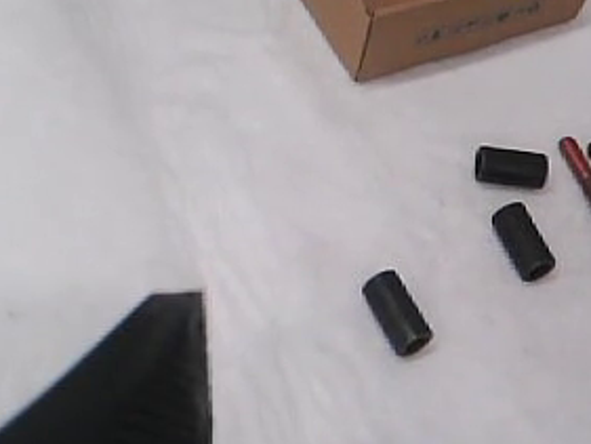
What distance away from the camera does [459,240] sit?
478 mm

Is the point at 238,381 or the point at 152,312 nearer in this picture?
the point at 152,312

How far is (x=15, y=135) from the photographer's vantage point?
47.4 centimetres

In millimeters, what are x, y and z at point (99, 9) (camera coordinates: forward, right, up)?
(523, -97, 106)

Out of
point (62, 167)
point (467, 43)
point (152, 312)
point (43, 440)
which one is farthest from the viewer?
point (467, 43)

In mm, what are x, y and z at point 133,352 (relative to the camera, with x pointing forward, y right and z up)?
(103, -15, -12)

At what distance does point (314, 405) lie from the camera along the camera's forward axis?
16.82 inches

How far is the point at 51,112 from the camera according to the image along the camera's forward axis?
1.584 ft

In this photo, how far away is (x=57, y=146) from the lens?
0.47 meters

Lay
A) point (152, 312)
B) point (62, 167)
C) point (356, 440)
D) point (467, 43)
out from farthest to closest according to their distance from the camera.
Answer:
point (467, 43) > point (62, 167) > point (356, 440) > point (152, 312)

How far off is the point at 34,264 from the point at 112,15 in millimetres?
144

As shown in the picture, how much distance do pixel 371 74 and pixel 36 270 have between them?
186 mm

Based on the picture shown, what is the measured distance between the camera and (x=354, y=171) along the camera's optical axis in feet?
1.61

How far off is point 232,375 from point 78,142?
0.424 feet

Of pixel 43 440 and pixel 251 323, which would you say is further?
pixel 251 323

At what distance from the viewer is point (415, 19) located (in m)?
0.49

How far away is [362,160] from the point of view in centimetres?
49.5

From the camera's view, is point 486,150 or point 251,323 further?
point 486,150

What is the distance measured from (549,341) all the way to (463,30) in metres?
0.17

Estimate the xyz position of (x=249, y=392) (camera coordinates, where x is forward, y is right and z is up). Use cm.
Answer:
(42.7, -1.7, -6.6)

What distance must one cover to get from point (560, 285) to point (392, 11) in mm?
149

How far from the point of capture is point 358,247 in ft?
1.54

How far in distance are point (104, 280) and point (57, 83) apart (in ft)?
0.34
